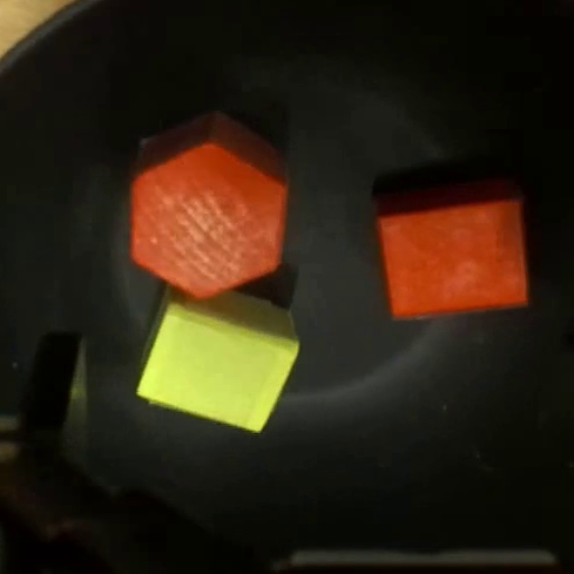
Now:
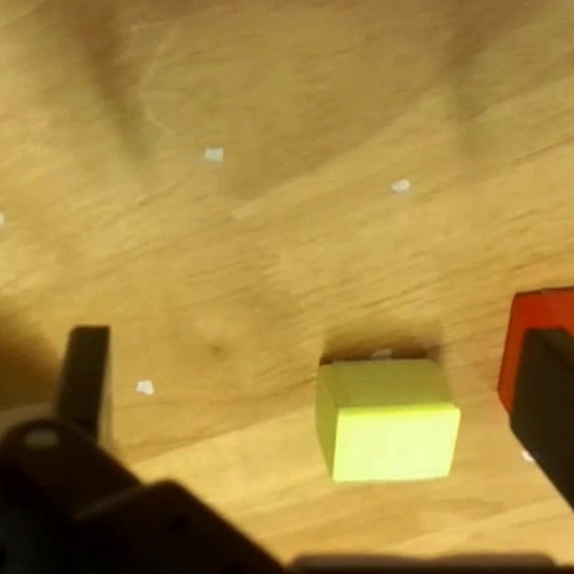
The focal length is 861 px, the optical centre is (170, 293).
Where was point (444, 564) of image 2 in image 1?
on the gripper
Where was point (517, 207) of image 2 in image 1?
out of view
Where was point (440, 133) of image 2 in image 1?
out of view
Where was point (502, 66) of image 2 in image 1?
out of view
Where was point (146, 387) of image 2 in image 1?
out of view
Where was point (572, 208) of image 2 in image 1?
out of view
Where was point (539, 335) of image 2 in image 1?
on the gripper
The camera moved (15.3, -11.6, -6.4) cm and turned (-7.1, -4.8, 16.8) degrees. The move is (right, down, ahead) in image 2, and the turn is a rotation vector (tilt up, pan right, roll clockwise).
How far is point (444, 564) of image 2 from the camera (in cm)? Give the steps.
Match in image 1: it moves with the camera, so can't triangulate
Estimated depth ≈ 9.6 cm
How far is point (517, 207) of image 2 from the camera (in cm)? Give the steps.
Match in image 1: out of view, so can't triangulate
Estimated depth ≈ 23.4 cm
